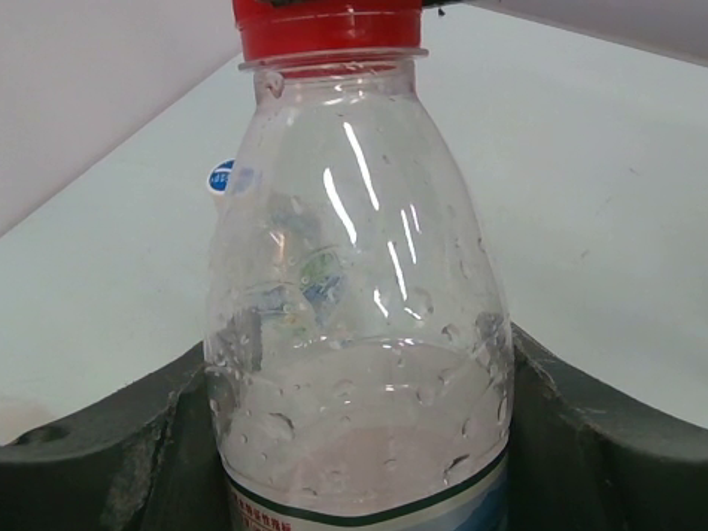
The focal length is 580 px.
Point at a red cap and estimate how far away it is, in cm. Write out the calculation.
Position in the image: (379, 15)
Endpoints: (234, 6), (421, 6)
Span in pixels = 421 - 234 = 187 px
Real span: about 3.1 cm
Distance = focal length * real span / span in pixels = 580 * 3.1 / 187 = 9.6 cm
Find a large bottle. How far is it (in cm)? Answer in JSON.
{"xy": [359, 354], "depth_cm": 8.9}
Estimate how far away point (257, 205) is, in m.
0.093
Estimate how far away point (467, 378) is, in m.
0.096
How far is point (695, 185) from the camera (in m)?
0.508
